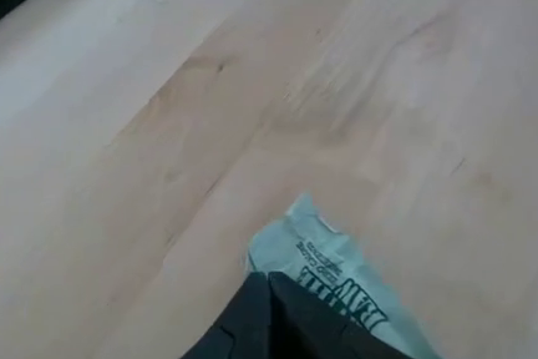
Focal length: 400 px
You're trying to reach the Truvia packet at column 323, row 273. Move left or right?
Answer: right
